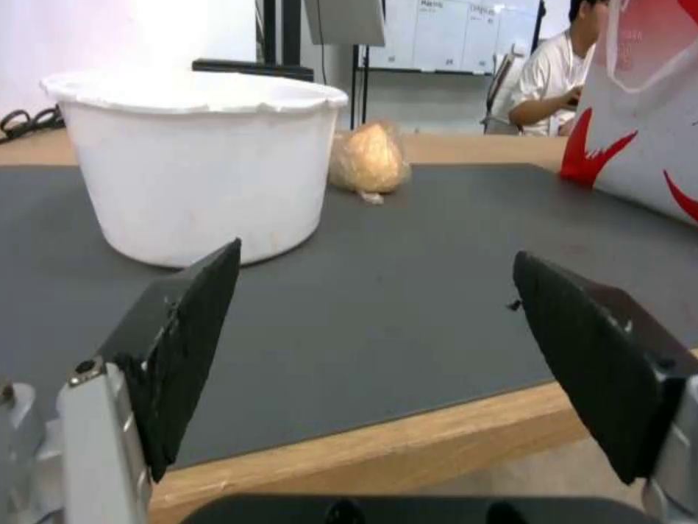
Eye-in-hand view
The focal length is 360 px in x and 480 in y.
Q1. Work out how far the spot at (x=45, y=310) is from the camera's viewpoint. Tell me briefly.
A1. Around 204 millimeters.

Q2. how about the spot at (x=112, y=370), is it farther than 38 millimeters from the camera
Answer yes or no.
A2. yes

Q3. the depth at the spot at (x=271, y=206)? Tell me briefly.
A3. Depth: 253 millimeters.

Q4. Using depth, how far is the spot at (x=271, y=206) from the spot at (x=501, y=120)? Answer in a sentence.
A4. It's about 2173 millimeters.

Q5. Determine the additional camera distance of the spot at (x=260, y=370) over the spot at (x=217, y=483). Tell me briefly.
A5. Approximately 46 millimeters.

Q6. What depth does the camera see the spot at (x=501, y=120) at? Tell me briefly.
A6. 2107 millimeters.

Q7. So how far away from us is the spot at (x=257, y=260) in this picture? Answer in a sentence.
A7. It's roughly 267 millimeters from the lens.

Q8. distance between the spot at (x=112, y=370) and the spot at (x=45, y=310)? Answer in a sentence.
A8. The distance is about 182 millimeters.

